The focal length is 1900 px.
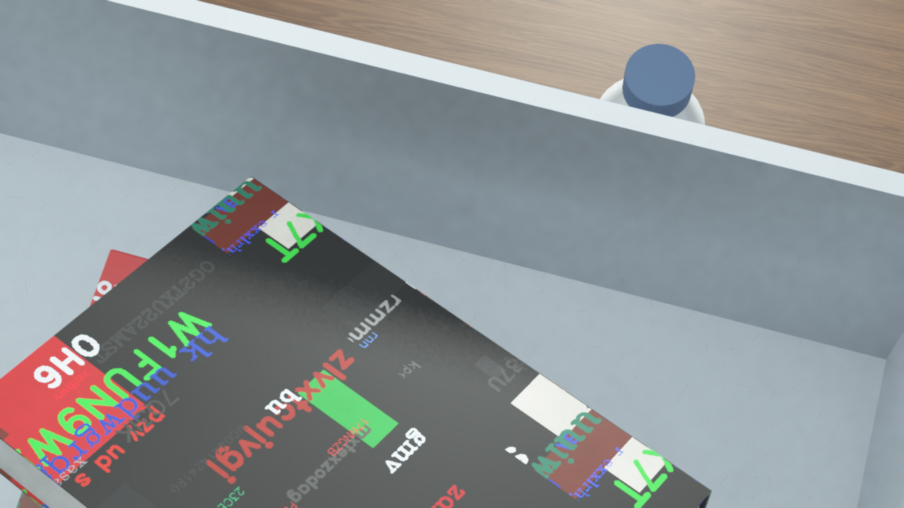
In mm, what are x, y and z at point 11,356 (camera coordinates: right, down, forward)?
(-211, 49, 911)

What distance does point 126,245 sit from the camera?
3.064ft

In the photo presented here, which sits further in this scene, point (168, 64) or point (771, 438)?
point (771, 438)

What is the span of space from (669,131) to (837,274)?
12.2cm

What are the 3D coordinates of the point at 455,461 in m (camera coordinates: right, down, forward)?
(0.001, 0.080, 0.738)

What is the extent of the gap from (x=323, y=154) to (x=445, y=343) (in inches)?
5.64

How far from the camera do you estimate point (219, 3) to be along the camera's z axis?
1.994 meters

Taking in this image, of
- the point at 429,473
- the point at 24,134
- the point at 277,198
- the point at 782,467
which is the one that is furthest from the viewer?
the point at 24,134

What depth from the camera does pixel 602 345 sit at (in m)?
0.915

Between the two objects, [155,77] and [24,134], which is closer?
[155,77]

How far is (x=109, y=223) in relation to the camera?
0.939 meters

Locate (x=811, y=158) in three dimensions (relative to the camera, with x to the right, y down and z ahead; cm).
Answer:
(14.5, -3.9, 76.9)

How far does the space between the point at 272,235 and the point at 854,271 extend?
255mm

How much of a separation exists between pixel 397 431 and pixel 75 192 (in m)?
0.279

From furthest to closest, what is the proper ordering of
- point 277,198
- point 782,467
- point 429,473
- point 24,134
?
point 24,134 > point 782,467 > point 277,198 > point 429,473

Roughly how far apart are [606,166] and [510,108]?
0.173 feet

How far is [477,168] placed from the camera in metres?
0.845

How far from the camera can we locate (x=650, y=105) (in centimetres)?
80.6

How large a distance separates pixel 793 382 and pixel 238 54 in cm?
30.9

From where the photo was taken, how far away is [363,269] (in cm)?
79.5

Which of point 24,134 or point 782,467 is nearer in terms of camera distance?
point 782,467

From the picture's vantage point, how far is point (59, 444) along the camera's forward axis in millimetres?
727

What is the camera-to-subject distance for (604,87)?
1.957m
